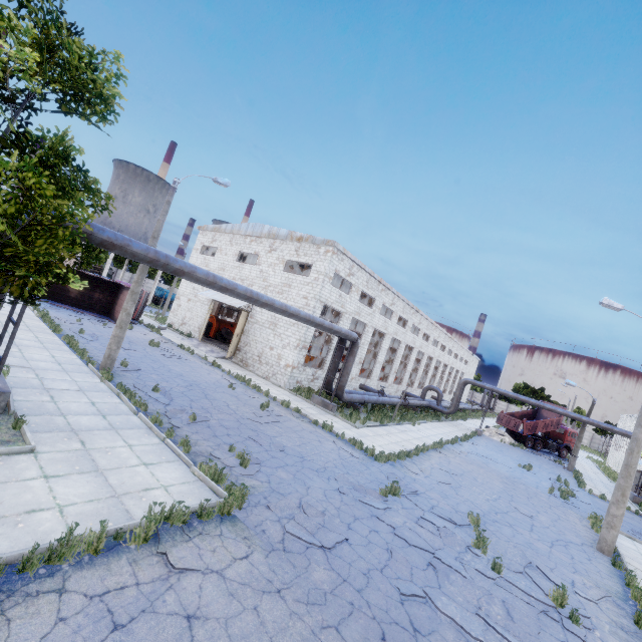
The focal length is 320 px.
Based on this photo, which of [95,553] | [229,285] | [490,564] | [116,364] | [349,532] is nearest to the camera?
[95,553]

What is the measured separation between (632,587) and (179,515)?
14.5m

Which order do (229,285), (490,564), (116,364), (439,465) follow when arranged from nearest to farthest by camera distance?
(490,564)
(229,285)
(116,364)
(439,465)

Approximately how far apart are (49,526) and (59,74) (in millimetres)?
8453

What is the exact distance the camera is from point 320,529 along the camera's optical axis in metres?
7.90

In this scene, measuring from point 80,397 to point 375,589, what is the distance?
33.6ft

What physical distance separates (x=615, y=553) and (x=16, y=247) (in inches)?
862

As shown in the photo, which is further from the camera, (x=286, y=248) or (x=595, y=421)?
(x=595, y=421)

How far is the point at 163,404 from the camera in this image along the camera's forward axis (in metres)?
12.3

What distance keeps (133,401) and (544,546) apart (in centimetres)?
1549

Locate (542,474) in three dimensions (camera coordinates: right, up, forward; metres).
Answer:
(16.80, -11.69, 24.38)

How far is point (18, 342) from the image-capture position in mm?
13656

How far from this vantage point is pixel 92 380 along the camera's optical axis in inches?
484

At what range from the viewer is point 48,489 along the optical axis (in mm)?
6176

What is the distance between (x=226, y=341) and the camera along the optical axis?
34.2m

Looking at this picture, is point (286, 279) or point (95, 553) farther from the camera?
point (286, 279)

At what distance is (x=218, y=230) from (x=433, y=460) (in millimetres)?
27927

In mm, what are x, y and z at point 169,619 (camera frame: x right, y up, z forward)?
(-2155, -4231, 4551)

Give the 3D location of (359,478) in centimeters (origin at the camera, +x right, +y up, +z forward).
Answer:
(142, -579, 1177)

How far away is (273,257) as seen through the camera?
2733 cm

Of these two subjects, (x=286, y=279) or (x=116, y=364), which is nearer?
(x=116, y=364)

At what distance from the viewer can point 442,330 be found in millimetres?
47656

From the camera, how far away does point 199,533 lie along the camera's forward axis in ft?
20.9
